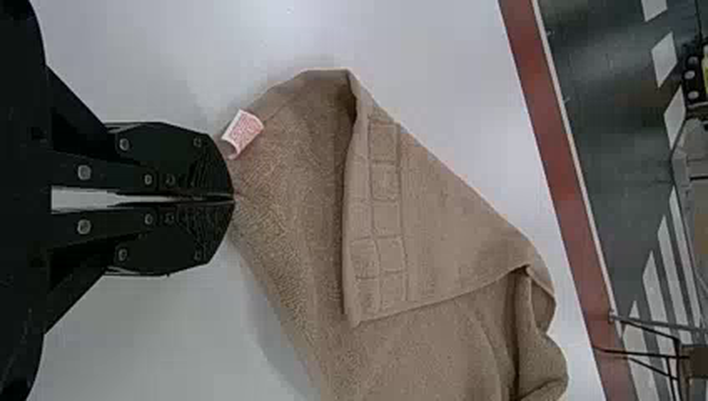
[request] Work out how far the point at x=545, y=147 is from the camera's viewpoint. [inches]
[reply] 96.1 inches.
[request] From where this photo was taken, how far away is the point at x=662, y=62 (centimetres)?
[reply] About 547.4 centimetres.
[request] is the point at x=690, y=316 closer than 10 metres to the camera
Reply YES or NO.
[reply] YES
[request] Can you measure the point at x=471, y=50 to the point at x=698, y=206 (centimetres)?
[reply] I get 804.6 centimetres.
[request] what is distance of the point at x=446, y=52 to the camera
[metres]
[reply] It's 0.383 metres away.
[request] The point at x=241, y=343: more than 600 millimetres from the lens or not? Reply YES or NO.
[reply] NO
